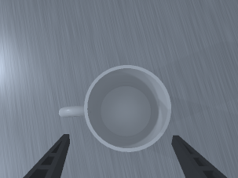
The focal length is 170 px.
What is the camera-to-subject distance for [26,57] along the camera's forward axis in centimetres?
26.0

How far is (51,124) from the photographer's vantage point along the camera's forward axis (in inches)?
9.54

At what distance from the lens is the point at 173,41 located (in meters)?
0.258

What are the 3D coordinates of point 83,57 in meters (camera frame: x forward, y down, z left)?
(0.258, -0.049, 0.055)

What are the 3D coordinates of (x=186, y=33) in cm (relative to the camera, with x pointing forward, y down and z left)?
(26.0, -8.2, -9.9)

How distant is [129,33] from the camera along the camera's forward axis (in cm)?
26.2

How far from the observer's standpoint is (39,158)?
235mm

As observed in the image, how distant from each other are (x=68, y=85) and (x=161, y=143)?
0.511 feet

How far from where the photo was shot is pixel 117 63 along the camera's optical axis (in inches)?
10.03

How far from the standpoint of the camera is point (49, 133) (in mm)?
240

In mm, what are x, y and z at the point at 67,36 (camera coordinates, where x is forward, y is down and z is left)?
(264, -82, 80)

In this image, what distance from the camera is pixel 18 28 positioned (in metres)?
0.268

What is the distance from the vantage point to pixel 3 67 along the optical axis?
0.258 m
